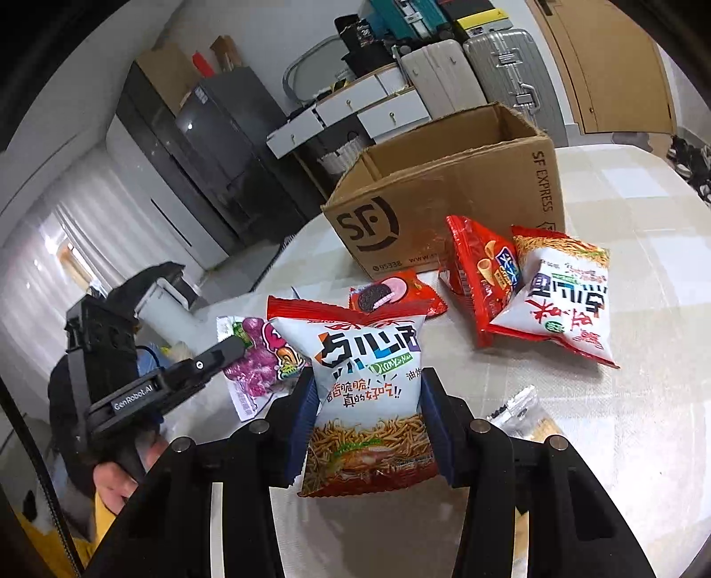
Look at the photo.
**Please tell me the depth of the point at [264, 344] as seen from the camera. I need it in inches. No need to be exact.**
The camera is 9 inches from the point at [264, 344].

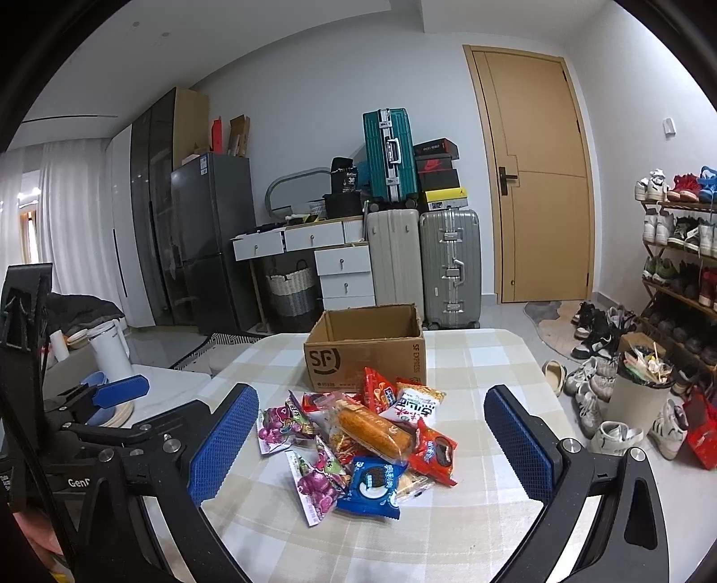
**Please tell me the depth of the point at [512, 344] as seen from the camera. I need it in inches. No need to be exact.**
The camera is 24 inches from the point at [512, 344].

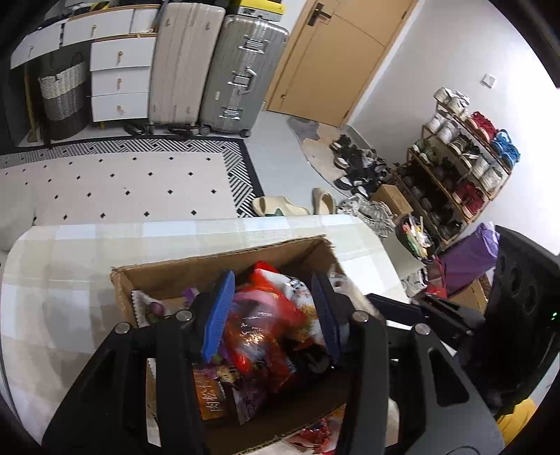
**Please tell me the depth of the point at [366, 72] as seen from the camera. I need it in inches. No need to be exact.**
The camera is 76 inches from the point at [366, 72].

